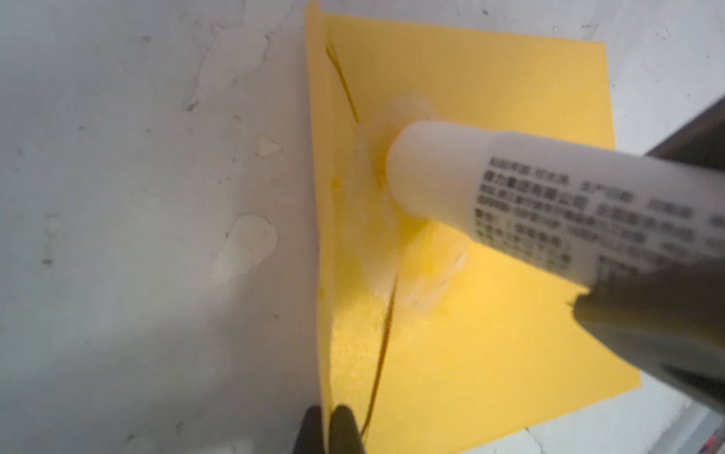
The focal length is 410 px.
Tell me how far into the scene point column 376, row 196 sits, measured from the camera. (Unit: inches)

4.2 in.

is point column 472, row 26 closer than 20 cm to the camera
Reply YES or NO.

YES.

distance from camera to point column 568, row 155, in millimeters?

79 mm.

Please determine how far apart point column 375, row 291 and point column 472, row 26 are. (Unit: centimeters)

7.8 cm.

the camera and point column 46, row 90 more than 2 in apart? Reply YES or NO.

YES.

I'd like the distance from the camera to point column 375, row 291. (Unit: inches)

4.2 in.

